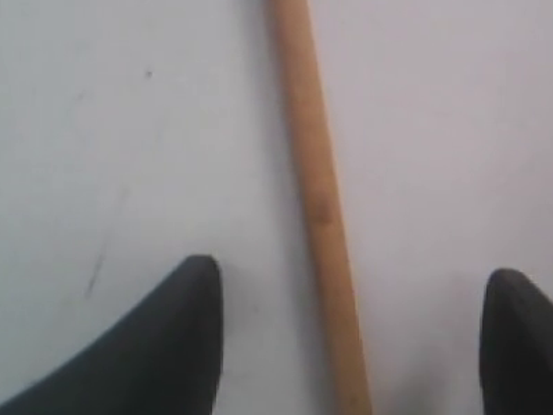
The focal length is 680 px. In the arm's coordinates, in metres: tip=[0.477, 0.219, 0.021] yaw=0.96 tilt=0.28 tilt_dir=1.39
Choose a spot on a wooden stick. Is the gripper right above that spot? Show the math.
Wooden stick: at (305, 111)
Going straight down, the gripper lands at: (346, 325)
Gap right in the image: about -0.007 m
Gap up in the image: about 0.040 m
Image right, in the arm's axes = (cos(yaw), sin(yaw)) = (cos(0.96), sin(0.96)) = (0.574, 0.819)
Image up, in the arm's axes = (-sin(yaw), cos(yaw)) = (-0.819, 0.574)
Move = gap right * image right + gap up * image up = -0.007 * (0.574, 0.819) + 0.040 * (-0.819, 0.574) = (-0.037, 0.017) m
Target = tip + move = (0.477, 0.219) + (-0.037, 0.017) = (0.440, 0.236) m
Length of the move = sqrt((-0.037)^2 + 0.017^2) = 0.041 m
Lined up (within 0.02 m)? 0.041 >= 0.02, so no
